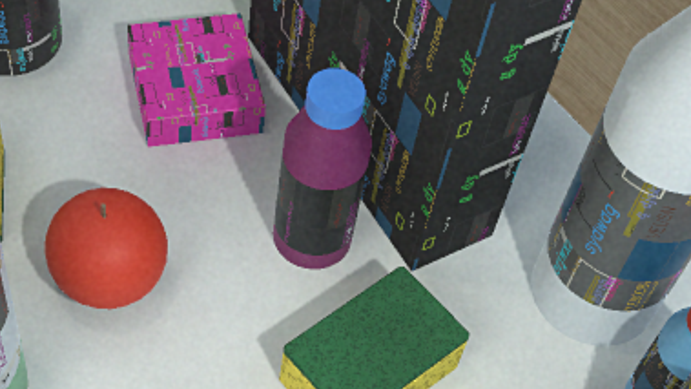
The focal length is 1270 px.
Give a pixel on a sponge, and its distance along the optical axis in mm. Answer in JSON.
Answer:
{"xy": [372, 357], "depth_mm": 676}

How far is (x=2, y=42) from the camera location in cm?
77.8

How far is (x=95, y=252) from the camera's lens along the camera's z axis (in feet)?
2.20

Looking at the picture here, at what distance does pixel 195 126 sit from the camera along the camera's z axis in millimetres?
784

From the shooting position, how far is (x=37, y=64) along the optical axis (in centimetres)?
80.5

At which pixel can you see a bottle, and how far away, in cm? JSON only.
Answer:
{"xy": [680, 128], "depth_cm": 59.2}

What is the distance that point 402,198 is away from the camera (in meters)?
0.73
